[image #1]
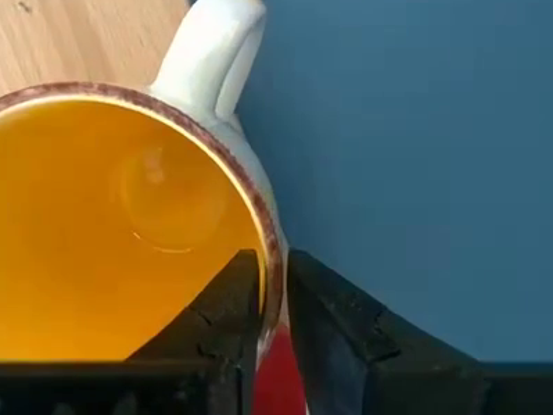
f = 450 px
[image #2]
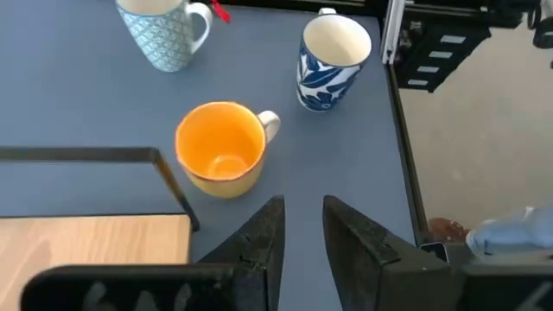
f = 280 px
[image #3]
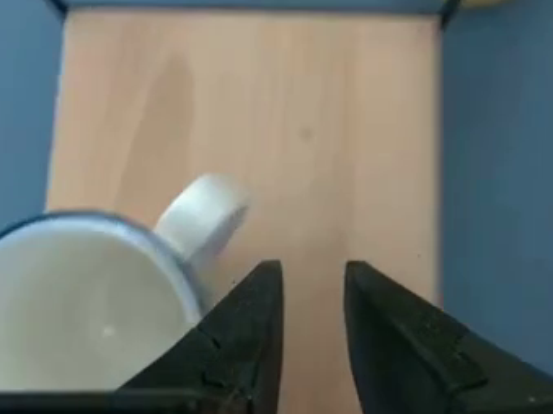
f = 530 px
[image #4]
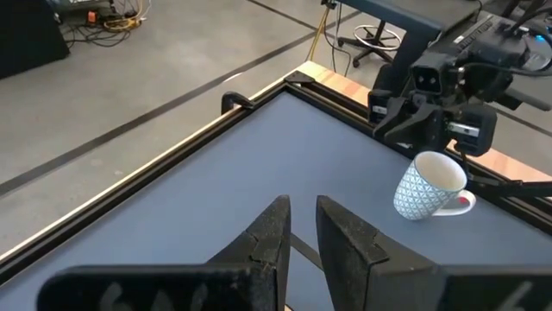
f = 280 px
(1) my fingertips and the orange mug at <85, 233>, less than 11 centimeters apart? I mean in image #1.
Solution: yep
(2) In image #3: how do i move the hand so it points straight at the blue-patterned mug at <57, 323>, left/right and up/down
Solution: Move 7.5 centimeters left and 4.0 centimeters down.
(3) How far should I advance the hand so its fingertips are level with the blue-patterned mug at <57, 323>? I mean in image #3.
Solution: 4.4 centimeters along the approach axis.
